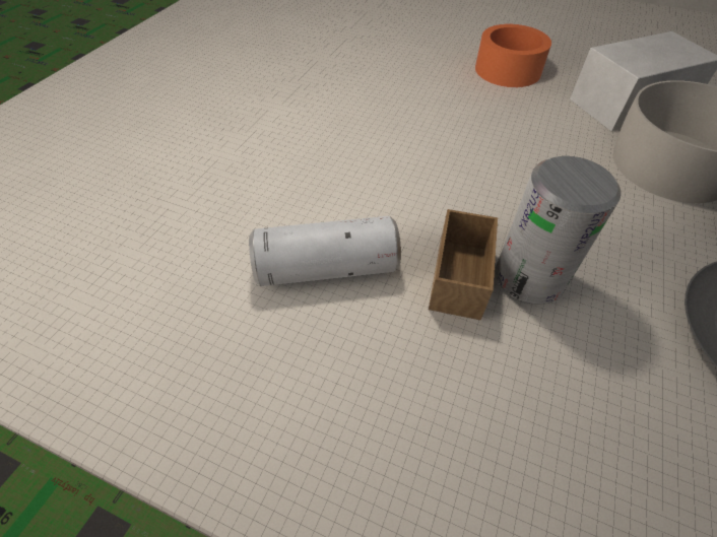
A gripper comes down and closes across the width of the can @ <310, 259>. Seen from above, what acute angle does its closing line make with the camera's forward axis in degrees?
9
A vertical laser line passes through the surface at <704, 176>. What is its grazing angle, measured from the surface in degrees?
3
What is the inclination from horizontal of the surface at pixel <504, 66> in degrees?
90
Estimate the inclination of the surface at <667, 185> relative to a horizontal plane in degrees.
83
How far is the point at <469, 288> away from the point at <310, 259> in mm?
139
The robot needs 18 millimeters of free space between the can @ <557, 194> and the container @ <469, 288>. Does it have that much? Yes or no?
No.
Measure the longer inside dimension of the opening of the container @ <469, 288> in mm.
84
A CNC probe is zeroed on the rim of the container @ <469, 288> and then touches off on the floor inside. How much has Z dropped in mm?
42
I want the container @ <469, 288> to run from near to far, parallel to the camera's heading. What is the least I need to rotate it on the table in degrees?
13
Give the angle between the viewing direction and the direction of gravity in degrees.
40
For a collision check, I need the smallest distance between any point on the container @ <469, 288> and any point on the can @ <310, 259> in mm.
33
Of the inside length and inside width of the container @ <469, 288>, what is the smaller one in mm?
42
